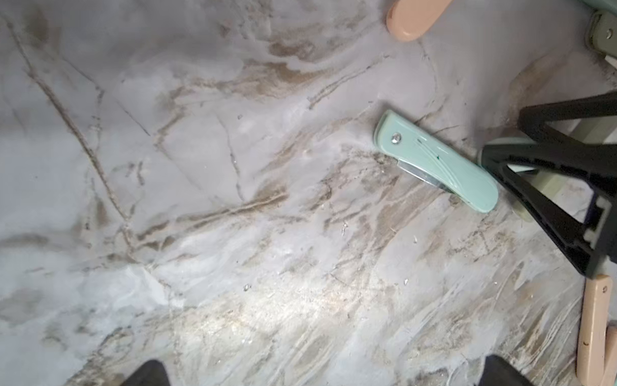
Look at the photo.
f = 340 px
how much behind pixel (22, 119) is pixel (463, 167)
(a) 0.012 m
(b) 0.026 m
(c) 0.054 m
(d) 0.113 m
Answer:
(c)
how far away is pixel (11, 25) from the camera in this shot
(a) 0.144 m
(b) 0.084 m
Answer:
(a)
Pixel (109, 87) or pixel (538, 21), farther from camera?
(a) pixel (538, 21)
(b) pixel (109, 87)
Answer:
(a)
I want to know how far pixel (602, 72) is from the camera.
(a) 0.093 m
(b) 0.146 m
(c) 0.228 m
Answer:
(c)
Please determine how far apart pixel (463, 167) and pixel (11, 25) are.
(a) 0.232 m
(b) 0.115 m
(c) 0.028 m
(d) 0.057 m
Answer:
(a)
How far off is pixel (25, 247) from whoever took this picture?
(a) 0.324 m
(b) 0.165 m
(c) 0.042 m
(d) 0.083 m
Answer:
(b)
